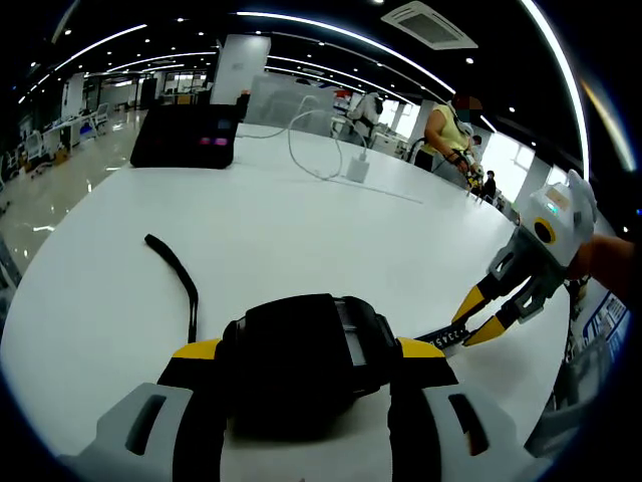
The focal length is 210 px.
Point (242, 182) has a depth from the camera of 350 mm.
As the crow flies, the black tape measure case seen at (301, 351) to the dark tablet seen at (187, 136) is 440 mm.
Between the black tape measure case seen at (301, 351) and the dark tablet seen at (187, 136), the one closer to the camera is the black tape measure case.
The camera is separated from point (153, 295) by 144 mm.
